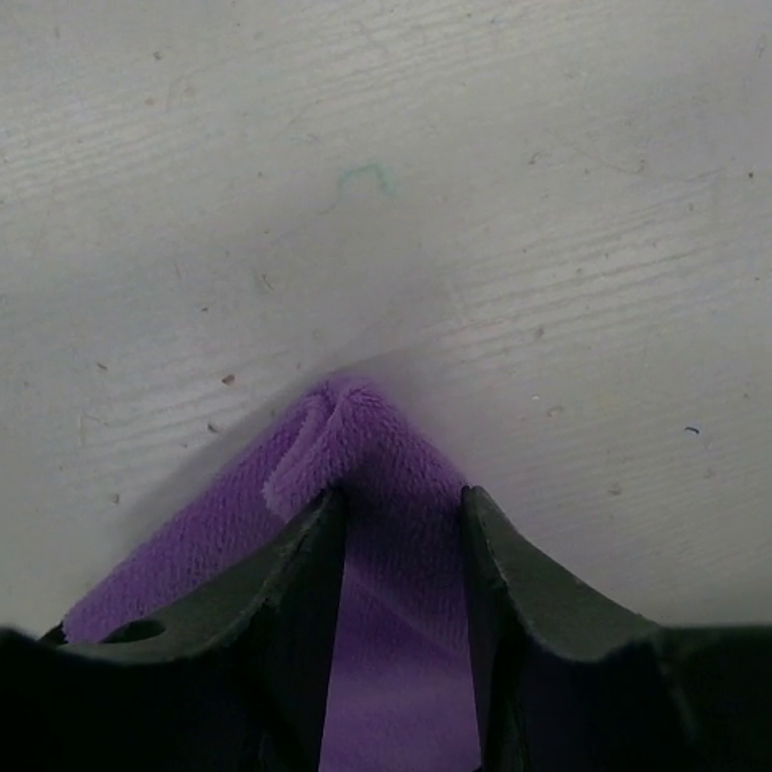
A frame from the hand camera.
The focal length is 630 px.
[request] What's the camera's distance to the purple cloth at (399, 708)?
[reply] Looks like 0.203 m.
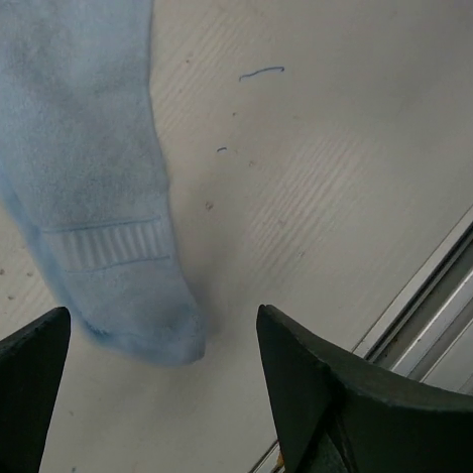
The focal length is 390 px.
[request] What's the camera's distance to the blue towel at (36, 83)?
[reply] Looks like 0.187 m.
